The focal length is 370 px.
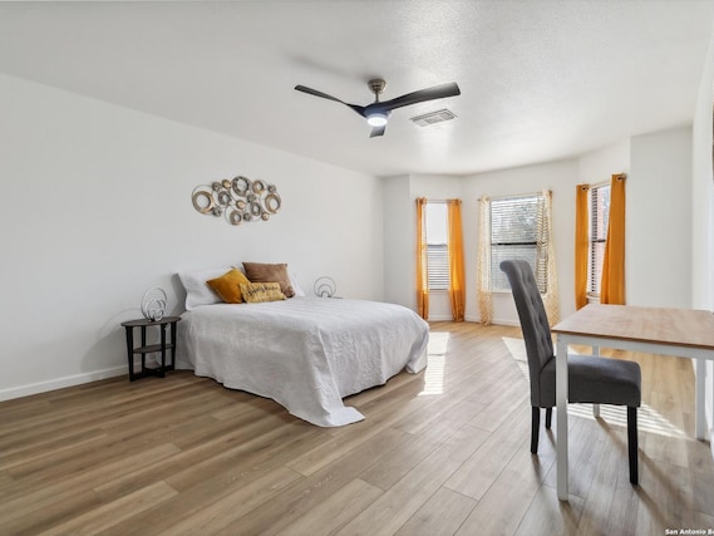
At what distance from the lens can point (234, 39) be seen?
2.37 metres

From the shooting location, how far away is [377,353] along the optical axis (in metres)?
3.03

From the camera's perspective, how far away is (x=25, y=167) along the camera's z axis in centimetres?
303

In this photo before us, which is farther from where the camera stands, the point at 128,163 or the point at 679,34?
the point at 128,163

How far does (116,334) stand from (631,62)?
4.77 metres

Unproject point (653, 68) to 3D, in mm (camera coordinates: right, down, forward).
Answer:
(2199, -1479, 2644)

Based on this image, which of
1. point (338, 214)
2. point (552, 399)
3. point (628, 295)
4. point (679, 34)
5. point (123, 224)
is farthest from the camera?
point (338, 214)

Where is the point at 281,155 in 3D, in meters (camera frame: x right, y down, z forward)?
(-0.97, -1.47, 4.84)

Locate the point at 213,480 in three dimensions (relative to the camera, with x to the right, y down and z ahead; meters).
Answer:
(-0.70, 1.04, 1.84)

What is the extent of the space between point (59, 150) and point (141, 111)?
785mm

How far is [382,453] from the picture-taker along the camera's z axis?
2.04 metres

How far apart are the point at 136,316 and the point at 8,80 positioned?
6.91 feet

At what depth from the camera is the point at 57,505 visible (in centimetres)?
168

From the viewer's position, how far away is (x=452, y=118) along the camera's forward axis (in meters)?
3.59

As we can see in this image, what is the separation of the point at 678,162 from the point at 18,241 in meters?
6.30

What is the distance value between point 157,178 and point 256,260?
1.38 m

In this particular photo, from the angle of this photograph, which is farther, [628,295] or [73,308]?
[628,295]

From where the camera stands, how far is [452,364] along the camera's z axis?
3.70 meters

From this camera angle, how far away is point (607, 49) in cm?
238

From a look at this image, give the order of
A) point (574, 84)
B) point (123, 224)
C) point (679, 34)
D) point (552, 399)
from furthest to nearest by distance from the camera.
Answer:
1. point (123, 224)
2. point (574, 84)
3. point (679, 34)
4. point (552, 399)

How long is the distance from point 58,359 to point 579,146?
594 cm

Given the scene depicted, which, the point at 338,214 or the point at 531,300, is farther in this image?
the point at 338,214

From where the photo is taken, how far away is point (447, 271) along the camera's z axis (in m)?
6.30
